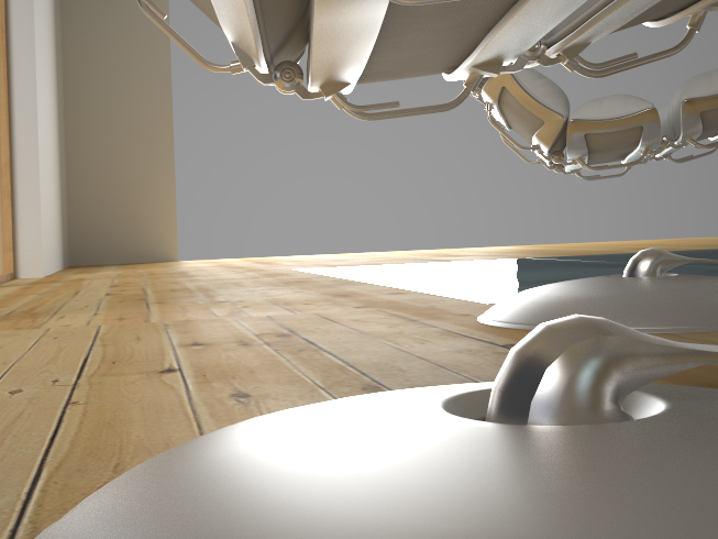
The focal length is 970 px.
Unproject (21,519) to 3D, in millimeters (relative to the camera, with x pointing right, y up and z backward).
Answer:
(-194, -144, -563)

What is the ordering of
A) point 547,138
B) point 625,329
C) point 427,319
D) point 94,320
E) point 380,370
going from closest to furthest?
point 625,329
point 380,370
point 547,138
point 427,319
point 94,320

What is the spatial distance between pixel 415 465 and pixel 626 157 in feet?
4.45

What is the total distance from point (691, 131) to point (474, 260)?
324 cm

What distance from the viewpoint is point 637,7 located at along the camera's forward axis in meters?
0.52

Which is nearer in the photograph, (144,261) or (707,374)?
(707,374)

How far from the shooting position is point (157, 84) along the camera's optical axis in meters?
6.73

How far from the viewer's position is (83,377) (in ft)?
3.73

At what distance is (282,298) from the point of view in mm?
2401

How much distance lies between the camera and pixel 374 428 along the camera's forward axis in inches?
18.8

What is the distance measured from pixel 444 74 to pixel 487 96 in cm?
75

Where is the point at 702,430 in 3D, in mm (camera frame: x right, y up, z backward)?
(151, -71, -441)

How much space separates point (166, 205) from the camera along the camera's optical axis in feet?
22.2

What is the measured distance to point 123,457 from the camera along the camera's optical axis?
72cm

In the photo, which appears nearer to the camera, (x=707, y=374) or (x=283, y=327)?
(x=707, y=374)

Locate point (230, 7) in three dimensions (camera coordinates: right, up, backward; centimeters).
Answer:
(-6, 13, -48)

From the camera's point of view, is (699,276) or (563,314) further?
(699,276)

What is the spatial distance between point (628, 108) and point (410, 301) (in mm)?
864

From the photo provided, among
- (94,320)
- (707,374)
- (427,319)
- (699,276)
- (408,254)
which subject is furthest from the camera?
(408,254)

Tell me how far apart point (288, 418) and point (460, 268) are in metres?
3.18

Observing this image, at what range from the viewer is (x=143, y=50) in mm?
6702

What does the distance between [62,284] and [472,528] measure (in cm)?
359

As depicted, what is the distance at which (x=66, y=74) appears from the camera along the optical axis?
6.59m
